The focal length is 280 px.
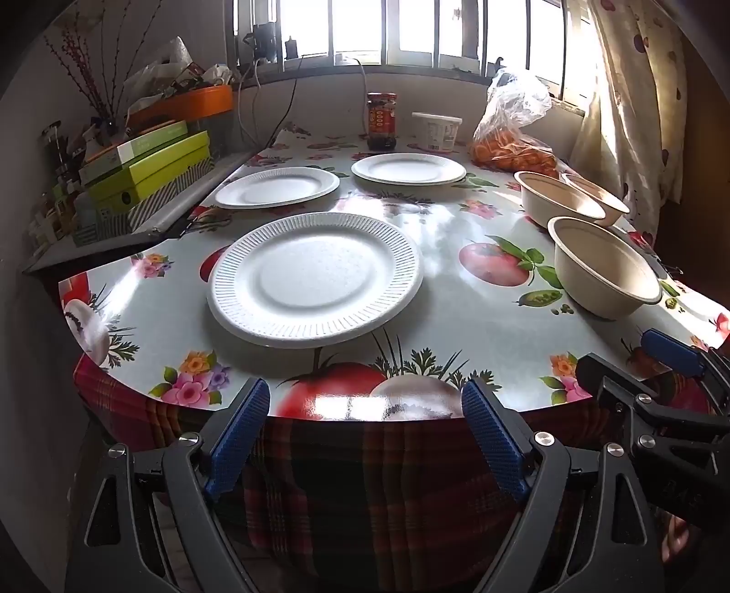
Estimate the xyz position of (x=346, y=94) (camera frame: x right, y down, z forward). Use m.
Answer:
(-0.046, -0.570, 0.598)

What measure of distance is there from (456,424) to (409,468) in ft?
0.109

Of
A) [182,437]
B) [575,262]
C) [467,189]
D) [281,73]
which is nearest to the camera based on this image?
[182,437]

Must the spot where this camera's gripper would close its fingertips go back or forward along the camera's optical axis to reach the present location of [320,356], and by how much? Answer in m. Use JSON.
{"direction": "forward", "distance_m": 0.038}

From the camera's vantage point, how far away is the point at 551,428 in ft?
0.408

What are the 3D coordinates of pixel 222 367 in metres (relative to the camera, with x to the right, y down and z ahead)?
(-0.090, 0.040, 0.161)

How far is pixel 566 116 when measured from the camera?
1.797 feet

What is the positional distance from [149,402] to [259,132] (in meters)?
0.779

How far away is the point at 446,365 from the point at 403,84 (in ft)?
2.478

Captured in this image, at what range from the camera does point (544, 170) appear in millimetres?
450

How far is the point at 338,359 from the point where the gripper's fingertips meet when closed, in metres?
0.038

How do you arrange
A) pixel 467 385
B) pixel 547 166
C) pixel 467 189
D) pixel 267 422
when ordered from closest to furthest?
pixel 467 385 → pixel 267 422 → pixel 467 189 → pixel 547 166

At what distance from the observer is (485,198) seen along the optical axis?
352mm

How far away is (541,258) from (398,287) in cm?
17.1

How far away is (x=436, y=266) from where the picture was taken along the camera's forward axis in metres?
0.232

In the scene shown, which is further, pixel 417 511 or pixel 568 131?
pixel 568 131

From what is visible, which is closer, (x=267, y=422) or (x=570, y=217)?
(x=267, y=422)

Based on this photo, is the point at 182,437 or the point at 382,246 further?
the point at 382,246

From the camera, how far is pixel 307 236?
0.267 metres

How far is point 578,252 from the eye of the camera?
0.732 feet

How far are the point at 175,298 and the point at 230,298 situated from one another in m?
0.069

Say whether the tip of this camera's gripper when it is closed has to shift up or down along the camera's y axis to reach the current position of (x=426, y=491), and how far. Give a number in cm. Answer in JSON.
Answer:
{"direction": "down", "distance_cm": 6.6}

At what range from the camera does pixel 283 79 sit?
55.7 centimetres

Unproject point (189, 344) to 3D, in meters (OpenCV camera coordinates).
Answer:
(-0.126, 0.028, 0.174)

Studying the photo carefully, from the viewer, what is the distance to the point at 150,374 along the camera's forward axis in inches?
5.91

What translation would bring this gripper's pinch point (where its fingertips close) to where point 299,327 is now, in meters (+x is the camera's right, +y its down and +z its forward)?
(-0.040, -0.021, 0.045)

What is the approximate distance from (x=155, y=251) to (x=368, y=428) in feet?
1.008
